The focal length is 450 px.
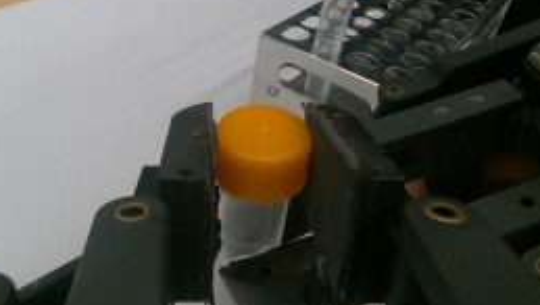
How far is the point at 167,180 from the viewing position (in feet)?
0.243

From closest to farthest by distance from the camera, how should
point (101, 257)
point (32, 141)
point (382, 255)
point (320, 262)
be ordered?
point (101, 257)
point (382, 255)
point (320, 262)
point (32, 141)

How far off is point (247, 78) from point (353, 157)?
305mm

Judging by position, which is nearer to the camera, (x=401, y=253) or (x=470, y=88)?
(x=401, y=253)

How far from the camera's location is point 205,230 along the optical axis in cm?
7.8

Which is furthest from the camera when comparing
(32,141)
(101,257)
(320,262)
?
(32,141)

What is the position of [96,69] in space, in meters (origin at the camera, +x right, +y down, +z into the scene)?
(-0.142, -0.068, 0.355)

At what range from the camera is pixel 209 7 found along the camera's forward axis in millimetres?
468

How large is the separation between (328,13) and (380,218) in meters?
0.201

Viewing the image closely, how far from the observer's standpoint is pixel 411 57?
11.21 inches

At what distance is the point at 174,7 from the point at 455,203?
430 millimetres

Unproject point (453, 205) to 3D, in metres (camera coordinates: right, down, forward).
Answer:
(0.029, 0.008, 0.077)

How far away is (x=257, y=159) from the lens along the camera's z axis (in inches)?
3.52

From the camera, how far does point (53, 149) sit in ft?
0.923

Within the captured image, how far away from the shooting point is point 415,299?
0.075 m

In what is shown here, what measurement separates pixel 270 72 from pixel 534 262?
0.710 ft

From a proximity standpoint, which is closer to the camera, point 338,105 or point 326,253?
point 326,253

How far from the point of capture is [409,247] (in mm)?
72

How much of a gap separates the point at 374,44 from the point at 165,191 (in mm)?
243

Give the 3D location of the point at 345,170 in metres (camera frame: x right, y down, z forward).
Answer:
(0.013, 0.003, 0.082)

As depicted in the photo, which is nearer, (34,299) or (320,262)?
(34,299)

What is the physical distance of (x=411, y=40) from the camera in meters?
0.301

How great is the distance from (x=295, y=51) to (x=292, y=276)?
19.4cm
